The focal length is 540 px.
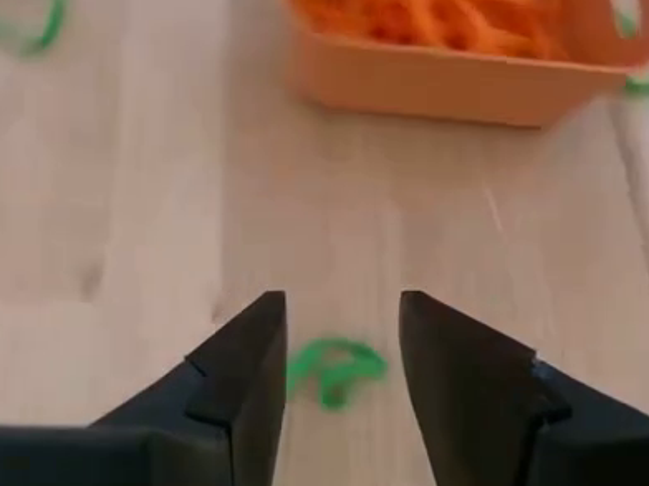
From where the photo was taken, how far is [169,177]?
8.74 inches

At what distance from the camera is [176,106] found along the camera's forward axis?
0.761 feet

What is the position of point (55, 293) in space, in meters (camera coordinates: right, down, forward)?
(-0.104, 0.019, 0.201)

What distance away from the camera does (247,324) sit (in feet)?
0.285

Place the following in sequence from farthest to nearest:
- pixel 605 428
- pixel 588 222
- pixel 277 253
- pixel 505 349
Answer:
pixel 588 222 → pixel 277 253 → pixel 505 349 → pixel 605 428

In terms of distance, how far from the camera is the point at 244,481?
0.067 metres

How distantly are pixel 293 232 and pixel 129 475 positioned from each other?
0.189m

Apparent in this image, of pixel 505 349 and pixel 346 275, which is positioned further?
pixel 346 275

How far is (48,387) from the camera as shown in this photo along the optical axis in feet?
0.628

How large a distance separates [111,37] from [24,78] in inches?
1.67

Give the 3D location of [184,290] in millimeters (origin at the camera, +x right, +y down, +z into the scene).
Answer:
(-55, 18, 209)

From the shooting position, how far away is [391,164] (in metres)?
0.238

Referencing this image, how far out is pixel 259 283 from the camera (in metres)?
0.214

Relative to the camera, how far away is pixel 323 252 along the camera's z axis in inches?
8.74

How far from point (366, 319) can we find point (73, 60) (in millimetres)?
172

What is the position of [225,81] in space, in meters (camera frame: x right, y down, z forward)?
(-0.045, -0.073, 0.239)

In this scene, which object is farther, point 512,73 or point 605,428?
point 512,73

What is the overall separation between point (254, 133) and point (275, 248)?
54 mm

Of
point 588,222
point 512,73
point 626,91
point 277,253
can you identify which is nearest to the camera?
point 512,73

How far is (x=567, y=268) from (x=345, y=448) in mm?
122

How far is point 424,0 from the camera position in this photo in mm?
222

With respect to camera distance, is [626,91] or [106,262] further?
[626,91]

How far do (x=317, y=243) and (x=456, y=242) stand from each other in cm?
6.0
